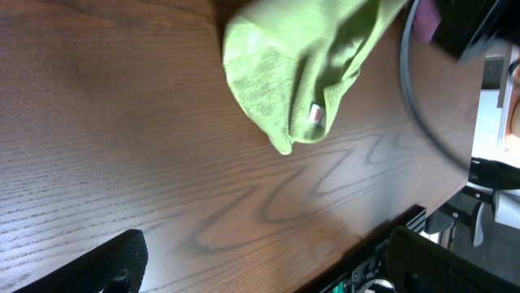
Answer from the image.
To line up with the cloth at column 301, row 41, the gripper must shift right.
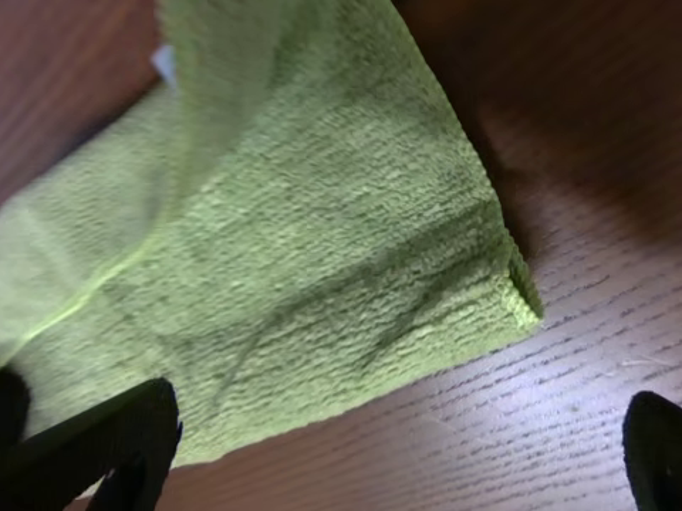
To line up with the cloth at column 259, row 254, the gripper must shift left.
